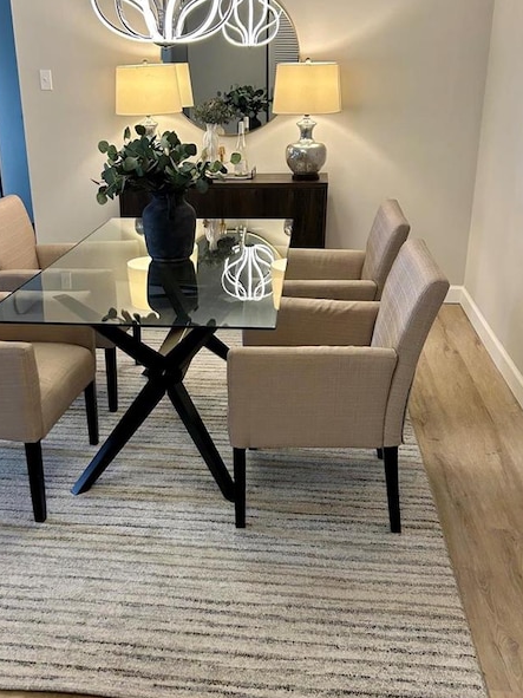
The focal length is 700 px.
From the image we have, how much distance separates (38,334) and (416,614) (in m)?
1.63

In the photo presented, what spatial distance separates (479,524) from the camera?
2341 millimetres

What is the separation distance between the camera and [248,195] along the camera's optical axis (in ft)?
12.9

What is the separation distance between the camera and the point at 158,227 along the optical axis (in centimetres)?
255

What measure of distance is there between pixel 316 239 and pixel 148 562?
239cm

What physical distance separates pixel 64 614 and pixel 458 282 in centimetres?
328

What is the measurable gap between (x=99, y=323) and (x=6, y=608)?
0.85 meters

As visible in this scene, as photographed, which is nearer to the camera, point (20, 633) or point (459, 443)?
point (20, 633)

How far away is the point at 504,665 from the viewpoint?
1805 mm

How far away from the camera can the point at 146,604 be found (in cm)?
195

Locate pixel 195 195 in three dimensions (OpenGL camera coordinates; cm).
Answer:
(-38, 87, -395)

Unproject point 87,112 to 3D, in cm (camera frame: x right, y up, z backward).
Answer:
(-105, 143, -418)

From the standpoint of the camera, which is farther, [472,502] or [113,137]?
[113,137]

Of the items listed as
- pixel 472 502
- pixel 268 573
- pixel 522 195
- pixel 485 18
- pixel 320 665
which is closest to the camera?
pixel 320 665

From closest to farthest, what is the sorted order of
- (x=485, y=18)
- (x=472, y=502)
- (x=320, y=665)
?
1. (x=320, y=665)
2. (x=472, y=502)
3. (x=485, y=18)

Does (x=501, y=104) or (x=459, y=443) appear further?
(x=501, y=104)

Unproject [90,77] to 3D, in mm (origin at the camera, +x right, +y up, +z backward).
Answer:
(-1019, 1616, -4118)

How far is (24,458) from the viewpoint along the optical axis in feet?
8.74

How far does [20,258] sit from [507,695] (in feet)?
7.87

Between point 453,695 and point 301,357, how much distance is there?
941 millimetres

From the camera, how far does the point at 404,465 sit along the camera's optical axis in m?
2.65

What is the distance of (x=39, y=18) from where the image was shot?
4024mm

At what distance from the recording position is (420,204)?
14.0 ft
